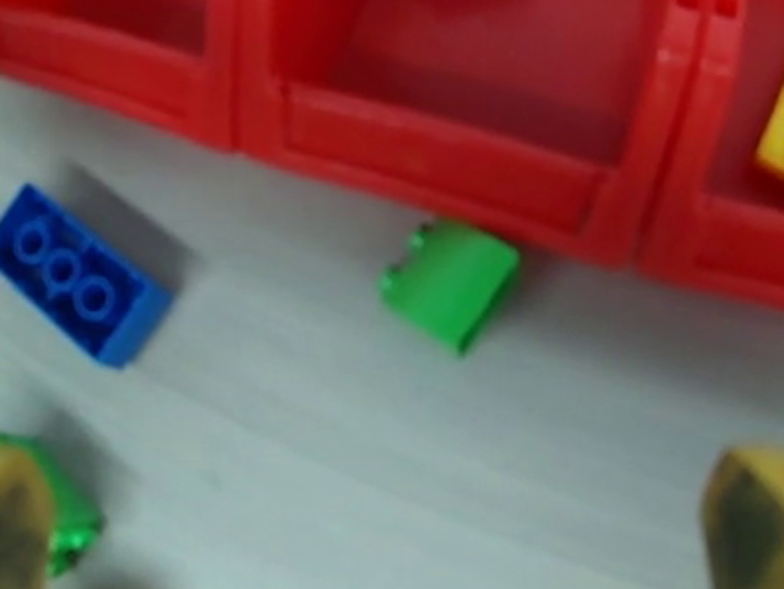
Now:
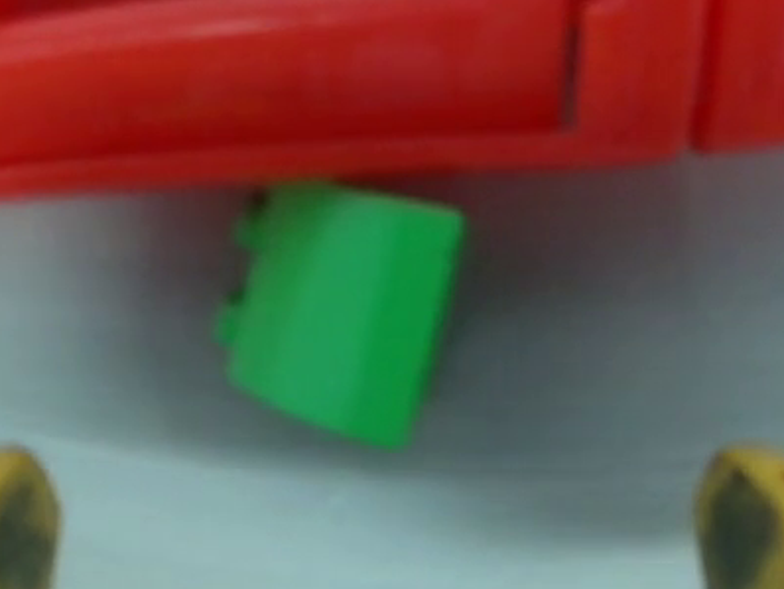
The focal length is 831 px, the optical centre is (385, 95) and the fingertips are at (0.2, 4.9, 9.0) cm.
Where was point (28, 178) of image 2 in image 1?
[329, 168]
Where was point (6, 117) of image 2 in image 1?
[336, 137]
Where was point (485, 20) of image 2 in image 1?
[558, 176]
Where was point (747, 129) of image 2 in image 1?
[659, 269]
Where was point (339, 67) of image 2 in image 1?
[493, 173]
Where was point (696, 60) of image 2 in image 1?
[639, 224]
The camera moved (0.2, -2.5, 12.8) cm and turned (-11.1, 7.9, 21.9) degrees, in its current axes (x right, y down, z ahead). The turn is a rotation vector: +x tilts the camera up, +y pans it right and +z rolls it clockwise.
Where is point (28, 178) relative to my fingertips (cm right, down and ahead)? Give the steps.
Same point in image 1: (329, 168)
Lens distortion: too large to triangulate
Depth by eye ≈ 10.9 cm
Right of the camera ≈ -5.1 cm
Down from the camera ≈ 1.2 cm
From the fingertips = (right, down, depth) - fingertips = (-5.1, 1.2, 10.9) - (0.2, 4.9, 9.0) = (-5.3, -3.7, 1.9) cm
Between the fingers? no
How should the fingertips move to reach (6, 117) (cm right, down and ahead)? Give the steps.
Same point in image 1: (336, 137)
Lens distortion: too large to triangulate
Depth by eye ≈ 10.2 cm
Right of the camera ≈ -5.1 cm
Down from the camera ≈ 0.3 cm
From the fingertips = (right, down, depth) - fingertips = (-5.1, 0.3, 10.2) - (0.2, 4.9, 9.0) = (-5.3, -4.6, 1.2) cm
Between the fingers? no
